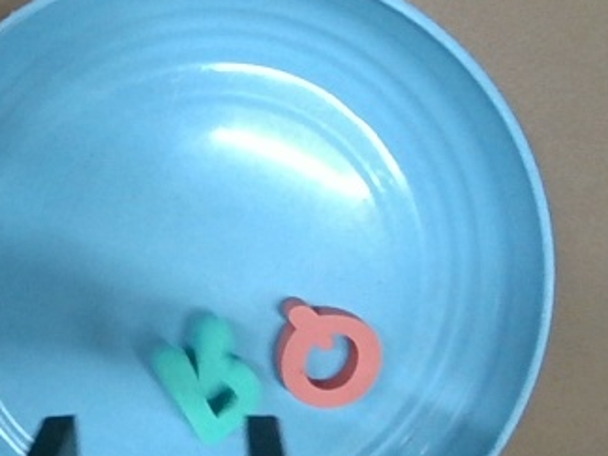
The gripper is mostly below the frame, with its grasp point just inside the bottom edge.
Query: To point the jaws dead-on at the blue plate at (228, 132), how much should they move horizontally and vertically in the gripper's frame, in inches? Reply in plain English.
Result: To center the blue plate at (228, 132) on the tool axis, the gripper moves 0.7 inches to the right and 2.7 inches up.
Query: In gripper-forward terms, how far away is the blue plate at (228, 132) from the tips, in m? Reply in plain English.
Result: Projected onto the approach axis, the distance from the fingertips to the blue plate at (228, 132) comes to 0.061 meters.
